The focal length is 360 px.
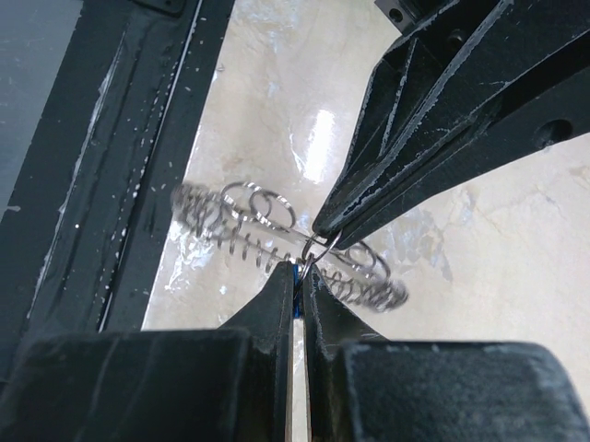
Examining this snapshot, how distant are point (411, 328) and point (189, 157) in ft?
1.059

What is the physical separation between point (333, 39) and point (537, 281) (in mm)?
410

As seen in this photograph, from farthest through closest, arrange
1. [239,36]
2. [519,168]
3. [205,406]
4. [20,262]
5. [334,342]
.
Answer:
[519,168]
[239,36]
[20,262]
[334,342]
[205,406]

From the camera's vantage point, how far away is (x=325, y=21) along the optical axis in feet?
1.488

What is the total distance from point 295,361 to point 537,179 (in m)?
0.403

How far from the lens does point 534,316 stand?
463mm

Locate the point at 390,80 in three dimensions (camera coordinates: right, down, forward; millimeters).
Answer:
(36, -60, 148)

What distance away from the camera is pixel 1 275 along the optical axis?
1.123 feet

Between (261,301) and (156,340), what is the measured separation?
0.066m

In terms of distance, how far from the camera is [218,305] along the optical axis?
38.7cm

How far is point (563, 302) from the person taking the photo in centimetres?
47.5

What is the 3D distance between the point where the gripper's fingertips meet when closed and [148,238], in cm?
28.3

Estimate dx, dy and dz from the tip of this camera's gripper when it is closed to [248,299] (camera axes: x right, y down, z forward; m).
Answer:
(-0.057, 0.062, 0.245)

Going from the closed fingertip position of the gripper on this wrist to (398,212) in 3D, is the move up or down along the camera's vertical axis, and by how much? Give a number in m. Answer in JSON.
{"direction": "up", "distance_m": 0.023}

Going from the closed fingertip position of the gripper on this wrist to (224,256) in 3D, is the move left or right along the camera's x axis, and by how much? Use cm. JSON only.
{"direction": "left", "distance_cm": 8.3}

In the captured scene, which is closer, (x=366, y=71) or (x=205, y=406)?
(x=205, y=406)

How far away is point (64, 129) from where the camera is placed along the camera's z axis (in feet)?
1.212

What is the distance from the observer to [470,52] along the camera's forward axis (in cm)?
9.4

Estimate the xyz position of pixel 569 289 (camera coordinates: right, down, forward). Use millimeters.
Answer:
(357, 84, 479)

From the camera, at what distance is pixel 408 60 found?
0.130 m

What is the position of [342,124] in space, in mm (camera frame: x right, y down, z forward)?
(49, -124, 441)

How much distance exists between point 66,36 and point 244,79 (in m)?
0.190

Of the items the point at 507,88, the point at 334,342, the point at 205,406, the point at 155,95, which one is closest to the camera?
the point at 205,406

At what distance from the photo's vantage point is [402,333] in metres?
0.424

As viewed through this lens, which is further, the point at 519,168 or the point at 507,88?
the point at 519,168

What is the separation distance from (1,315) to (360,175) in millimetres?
382
